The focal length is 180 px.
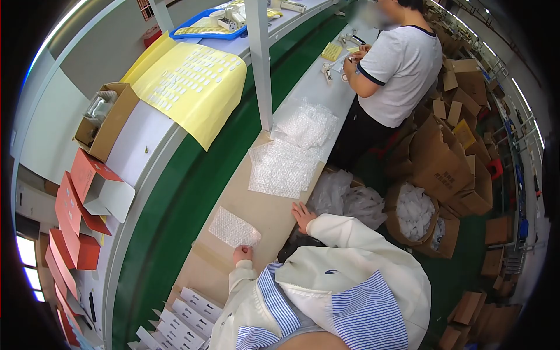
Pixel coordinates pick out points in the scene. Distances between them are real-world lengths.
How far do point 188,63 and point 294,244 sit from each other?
1.960 ft

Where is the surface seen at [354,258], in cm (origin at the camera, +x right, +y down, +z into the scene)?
(12.6, 14.6, 27.9)

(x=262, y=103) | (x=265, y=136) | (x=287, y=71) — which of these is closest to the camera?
(x=262, y=103)

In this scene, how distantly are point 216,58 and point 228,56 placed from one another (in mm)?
33

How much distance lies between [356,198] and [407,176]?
564 millimetres

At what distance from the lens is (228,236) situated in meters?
0.688

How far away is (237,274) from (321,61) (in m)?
1.271

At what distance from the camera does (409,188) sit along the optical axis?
1281 millimetres

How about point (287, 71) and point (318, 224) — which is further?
point (287, 71)

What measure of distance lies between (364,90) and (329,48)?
0.830m

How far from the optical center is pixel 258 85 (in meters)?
0.545

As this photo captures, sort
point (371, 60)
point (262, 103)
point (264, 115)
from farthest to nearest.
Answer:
point (264, 115)
point (262, 103)
point (371, 60)

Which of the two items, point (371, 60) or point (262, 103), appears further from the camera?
point (262, 103)

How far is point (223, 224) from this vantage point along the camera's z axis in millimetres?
696

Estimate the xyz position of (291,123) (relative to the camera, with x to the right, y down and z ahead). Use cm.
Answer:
(3.4, -23.7, 77.5)

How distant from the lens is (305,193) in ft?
2.437

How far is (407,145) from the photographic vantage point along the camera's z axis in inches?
50.37

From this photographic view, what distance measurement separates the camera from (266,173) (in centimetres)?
75.7

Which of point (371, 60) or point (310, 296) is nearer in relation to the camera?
point (310, 296)

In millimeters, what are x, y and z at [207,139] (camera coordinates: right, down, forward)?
(-182, -88, 391)

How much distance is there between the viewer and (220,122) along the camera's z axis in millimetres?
412

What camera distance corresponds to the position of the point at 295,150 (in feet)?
2.562

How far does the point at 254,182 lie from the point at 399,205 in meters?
1.222
